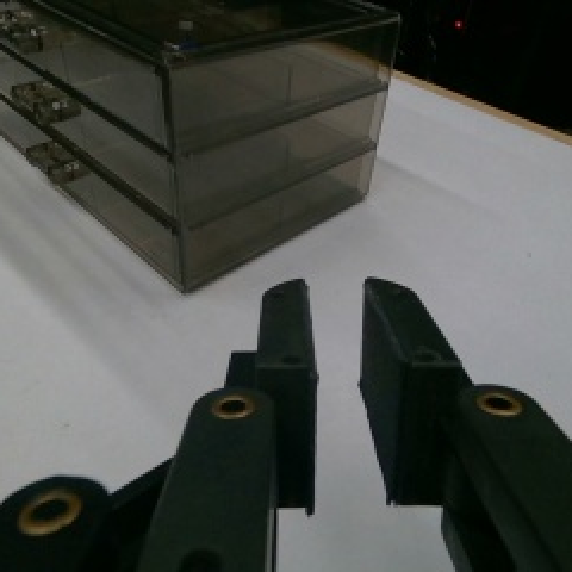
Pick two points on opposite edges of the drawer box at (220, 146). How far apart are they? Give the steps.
Physical size ~ 21.7 cm
Edges: (15, 146), (377, 146)
Apparent size = 377 - 15 = 362 px
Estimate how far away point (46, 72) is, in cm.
24.1
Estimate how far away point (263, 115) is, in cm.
21.3
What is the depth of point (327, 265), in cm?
26.1
